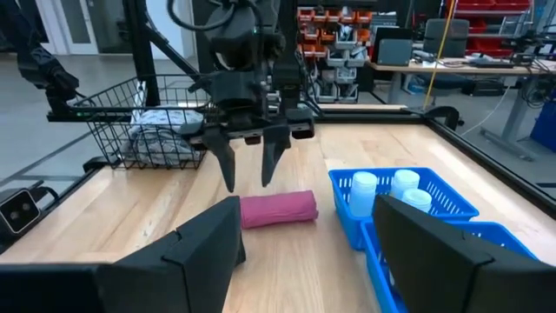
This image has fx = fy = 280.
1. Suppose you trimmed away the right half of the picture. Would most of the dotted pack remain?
yes
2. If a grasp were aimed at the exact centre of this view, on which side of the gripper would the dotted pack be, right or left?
left
